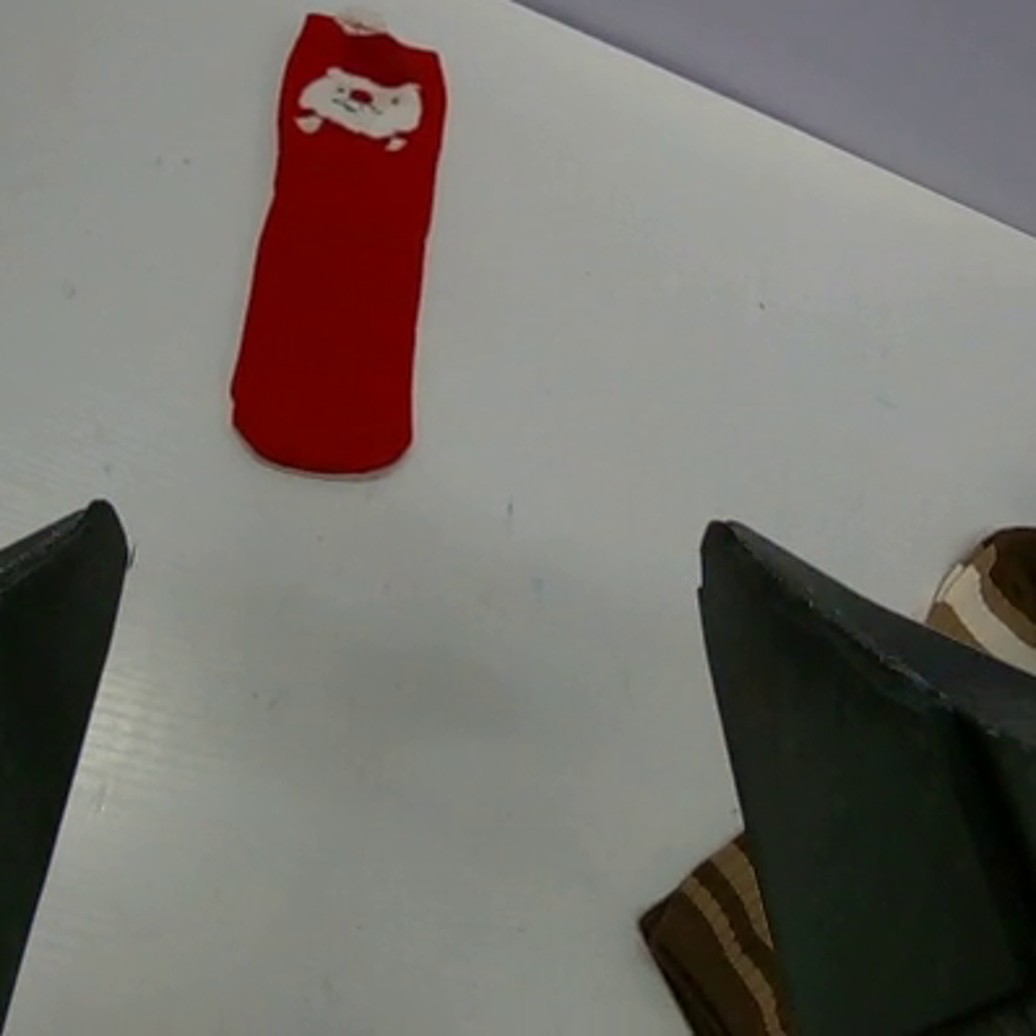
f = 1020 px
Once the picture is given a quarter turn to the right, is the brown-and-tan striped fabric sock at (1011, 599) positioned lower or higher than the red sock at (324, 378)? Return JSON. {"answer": "lower"}
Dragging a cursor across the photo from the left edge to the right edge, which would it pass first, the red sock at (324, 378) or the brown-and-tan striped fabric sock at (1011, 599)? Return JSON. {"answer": "the red sock"}
